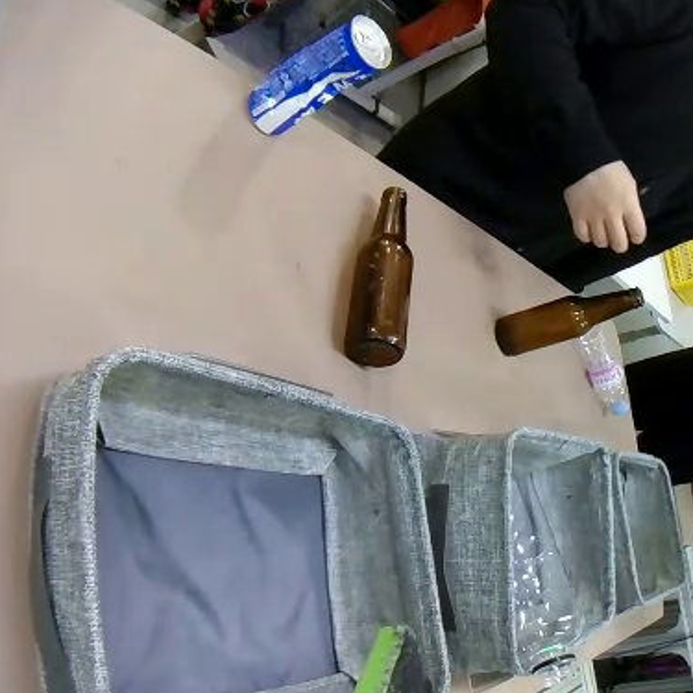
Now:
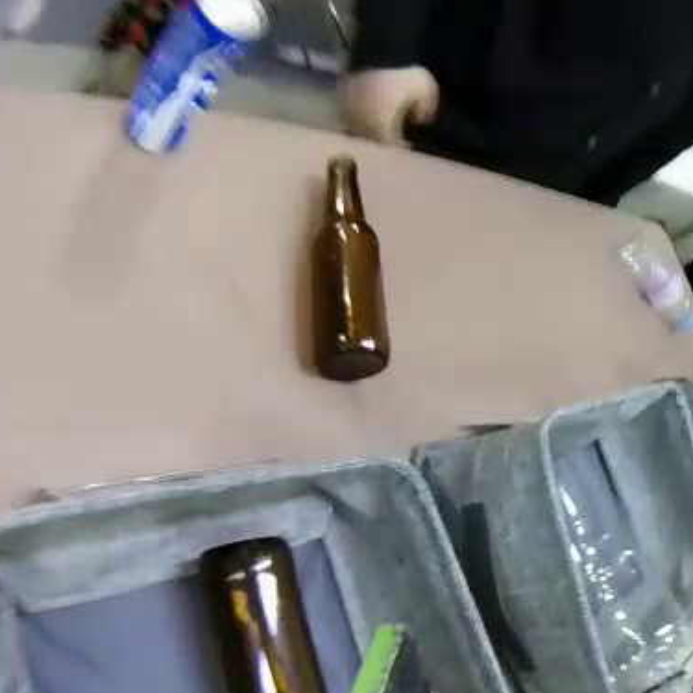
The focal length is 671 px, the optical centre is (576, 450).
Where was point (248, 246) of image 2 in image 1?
[314, 236]
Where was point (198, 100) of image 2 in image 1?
[316, 107]
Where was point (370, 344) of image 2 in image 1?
[392, 339]
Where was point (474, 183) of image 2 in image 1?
[479, 242]
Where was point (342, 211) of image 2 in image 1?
[390, 231]
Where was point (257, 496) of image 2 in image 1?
[288, 424]
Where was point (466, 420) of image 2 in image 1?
[441, 426]
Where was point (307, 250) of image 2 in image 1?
[354, 255]
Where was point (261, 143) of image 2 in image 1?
[338, 156]
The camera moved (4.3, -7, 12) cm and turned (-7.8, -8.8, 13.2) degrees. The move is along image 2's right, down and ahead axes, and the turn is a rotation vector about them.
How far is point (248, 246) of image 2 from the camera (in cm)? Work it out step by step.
Same point in image 1: (314, 236)
Lens distortion: too large to triangulate
Depth by eye ≈ 43.2 cm
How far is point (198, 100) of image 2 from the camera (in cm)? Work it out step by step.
Same point in image 1: (316, 107)
Lens distortion: too large to triangulate
Depth by eye ≈ 36.0 cm
